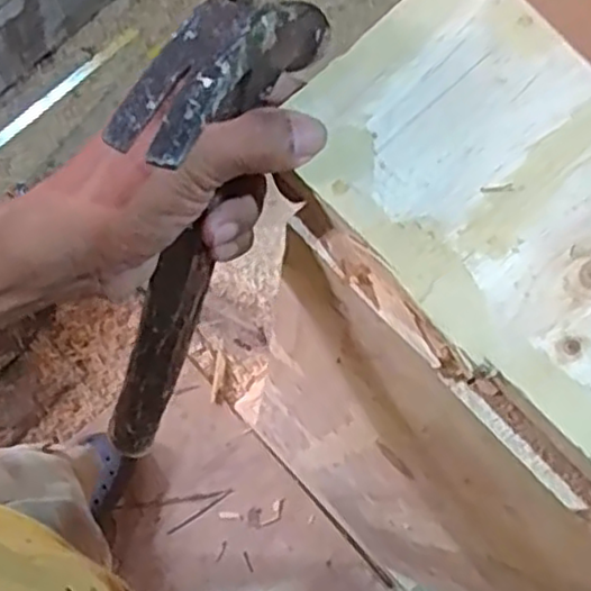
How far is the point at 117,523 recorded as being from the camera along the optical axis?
1264 millimetres

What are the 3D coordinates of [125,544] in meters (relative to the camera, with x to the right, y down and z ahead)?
(-0.290, 0.424, 1.256)

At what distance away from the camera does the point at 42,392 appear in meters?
1.309

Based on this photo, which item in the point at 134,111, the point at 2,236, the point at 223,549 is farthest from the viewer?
the point at 223,549

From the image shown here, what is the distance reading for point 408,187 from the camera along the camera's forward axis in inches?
12.24

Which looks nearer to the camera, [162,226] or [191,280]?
[162,226]

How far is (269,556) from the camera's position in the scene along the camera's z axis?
1.275 meters

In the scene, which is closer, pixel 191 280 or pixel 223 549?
pixel 191 280

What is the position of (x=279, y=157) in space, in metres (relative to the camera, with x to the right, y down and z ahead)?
(-0.007, -0.052, 0.296)

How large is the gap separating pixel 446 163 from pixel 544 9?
0.080 m

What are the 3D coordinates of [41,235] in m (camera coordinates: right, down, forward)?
(-0.100, -0.024, 0.291)

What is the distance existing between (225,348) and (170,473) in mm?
242

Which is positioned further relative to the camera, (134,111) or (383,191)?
(383,191)

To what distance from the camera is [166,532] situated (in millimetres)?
1266

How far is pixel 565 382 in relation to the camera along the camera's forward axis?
0.295 m

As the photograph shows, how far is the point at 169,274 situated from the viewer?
0.339 metres

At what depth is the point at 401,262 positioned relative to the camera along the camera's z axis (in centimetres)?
30.2

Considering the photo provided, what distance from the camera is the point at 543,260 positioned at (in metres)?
0.306

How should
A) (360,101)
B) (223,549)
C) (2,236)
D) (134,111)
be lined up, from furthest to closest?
(223,549) → (360,101) → (2,236) → (134,111)

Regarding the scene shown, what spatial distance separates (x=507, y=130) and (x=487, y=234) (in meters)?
0.044

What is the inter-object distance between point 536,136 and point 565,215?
0.111ft

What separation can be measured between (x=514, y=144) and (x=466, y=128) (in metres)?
0.019

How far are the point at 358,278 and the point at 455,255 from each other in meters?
0.038
